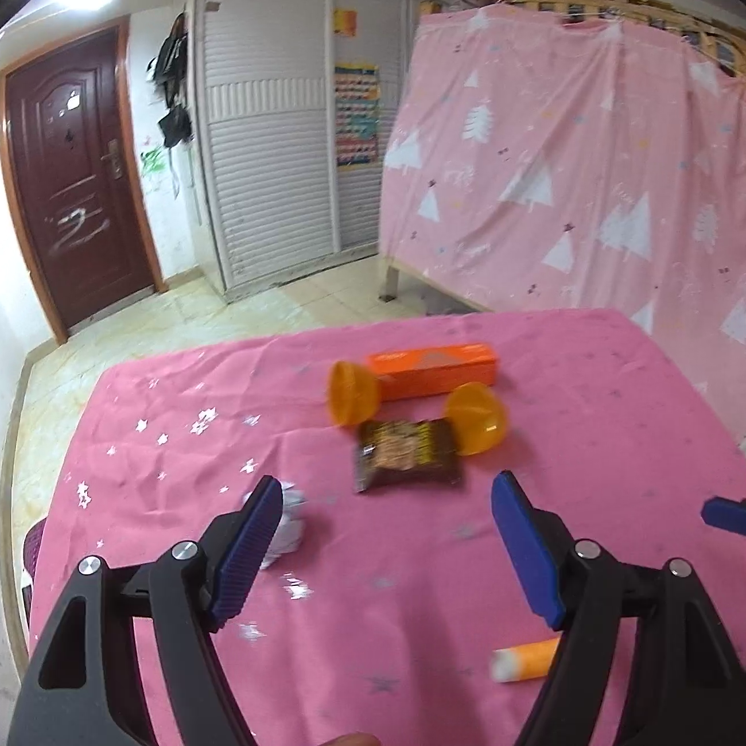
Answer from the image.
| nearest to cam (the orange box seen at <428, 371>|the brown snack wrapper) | the brown snack wrapper |
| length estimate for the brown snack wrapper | 2.3 inches |
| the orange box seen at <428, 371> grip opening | 1.3 inches |
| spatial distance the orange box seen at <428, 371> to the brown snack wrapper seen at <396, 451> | 2.5 inches |
